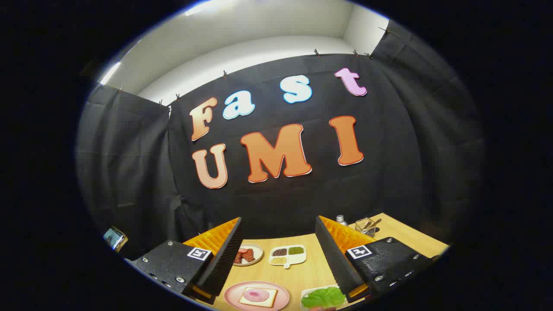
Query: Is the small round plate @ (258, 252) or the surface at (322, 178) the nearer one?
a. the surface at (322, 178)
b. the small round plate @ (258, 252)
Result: b
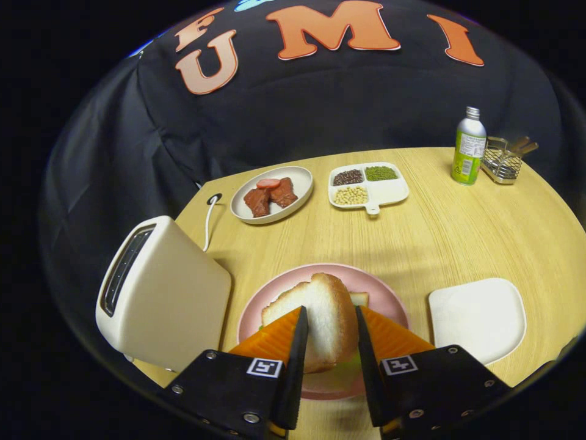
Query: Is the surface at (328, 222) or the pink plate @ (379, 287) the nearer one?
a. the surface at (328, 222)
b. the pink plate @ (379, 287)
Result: b
